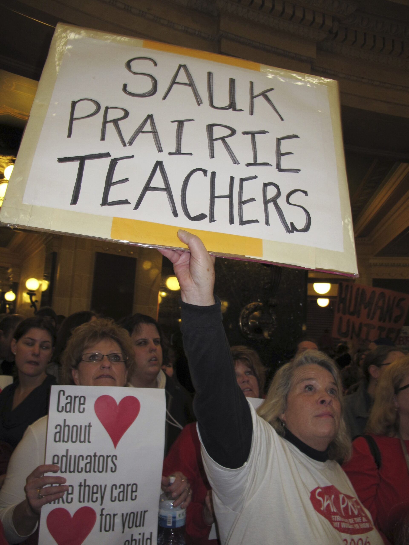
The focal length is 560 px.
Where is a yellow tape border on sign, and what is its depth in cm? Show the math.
Location: (172, 238)
Edge pixels: (110, 228), (262, 248)
Apparent size = sqrt((262 - 110)**2 + (248 - 228)**2) = 153 px
Physical size ~ 30.1 cm
Depth = focal length * physical size / apparent size = 560 * 30.1 / 153 = 110.2 cm
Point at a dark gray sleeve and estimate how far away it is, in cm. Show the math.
Location: (215, 387)
Edge pixels: (196, 306), (235, 467)
Apparent size = sqrt((235 - 196)**2 + (467 - 306)**2) = 166 px
Physical size ~ 34.2 cm
Depth = focal length * physical size / apparent size = 560 * 34.2 / 166 = 115.4 cm
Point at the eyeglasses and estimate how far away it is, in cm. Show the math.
Location: (101, 357)
Edge pixels: (81, 357), (127, 358)
Apparent size = sqrt((127 - 81)**2 + (358 - 357)**2) = 46 px
Physical size ~ 13.7 cm
Depth = focal length * physical size / apparent size = 560 * 13.7 / 46 = 166.8 cm
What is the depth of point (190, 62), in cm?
128.3
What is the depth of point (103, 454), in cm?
139.0
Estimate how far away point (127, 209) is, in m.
1.105
